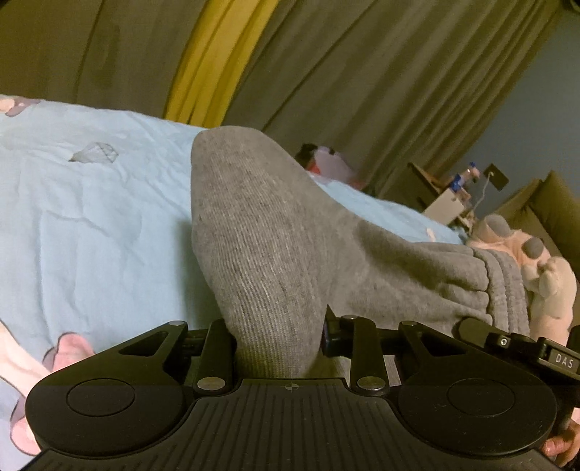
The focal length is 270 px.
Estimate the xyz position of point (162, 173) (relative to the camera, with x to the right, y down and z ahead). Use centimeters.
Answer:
(-16.2, -8.8, 30.7)

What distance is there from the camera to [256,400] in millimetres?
55

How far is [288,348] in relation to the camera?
8.9 cm

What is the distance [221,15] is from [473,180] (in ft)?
4.591

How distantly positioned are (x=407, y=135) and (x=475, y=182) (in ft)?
1.492

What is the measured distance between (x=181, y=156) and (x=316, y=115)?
0.923 meters

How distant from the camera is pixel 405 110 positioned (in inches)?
45.68

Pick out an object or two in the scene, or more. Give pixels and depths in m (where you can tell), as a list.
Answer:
- gathered waistband (504, 286)
- light blue bedsheet (91, 203): 0.217 m
- yellow strip (218, 62): 0.783 m
- grey pants (261, 232)

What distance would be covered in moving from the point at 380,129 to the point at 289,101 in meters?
0.485

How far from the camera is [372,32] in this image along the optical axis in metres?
0.855

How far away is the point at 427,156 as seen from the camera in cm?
133.4

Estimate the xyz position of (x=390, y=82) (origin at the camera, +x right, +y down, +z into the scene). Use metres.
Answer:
(0.469, -0.761, 1.049)

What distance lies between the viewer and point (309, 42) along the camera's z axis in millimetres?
849

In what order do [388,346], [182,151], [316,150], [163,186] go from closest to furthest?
[388,346], [163,186], [182,151], [316,150]

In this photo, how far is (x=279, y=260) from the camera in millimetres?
96

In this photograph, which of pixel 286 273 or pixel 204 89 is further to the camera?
pixel 204 89

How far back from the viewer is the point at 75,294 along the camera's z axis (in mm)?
161

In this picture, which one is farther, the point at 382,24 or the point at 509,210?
the point at 509,210
